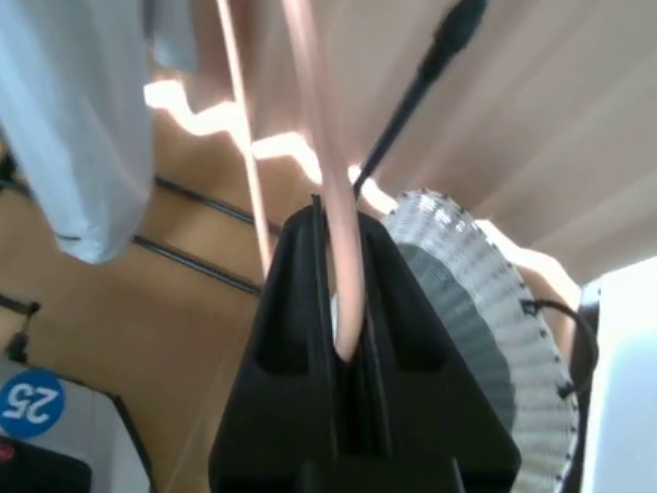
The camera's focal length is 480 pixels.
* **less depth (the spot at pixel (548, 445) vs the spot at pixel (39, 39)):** The spot at pixel (39, 39).
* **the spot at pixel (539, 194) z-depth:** 42 inches.
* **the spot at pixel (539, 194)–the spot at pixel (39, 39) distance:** 39 inches.
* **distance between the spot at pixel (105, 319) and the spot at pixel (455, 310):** 28 inches.
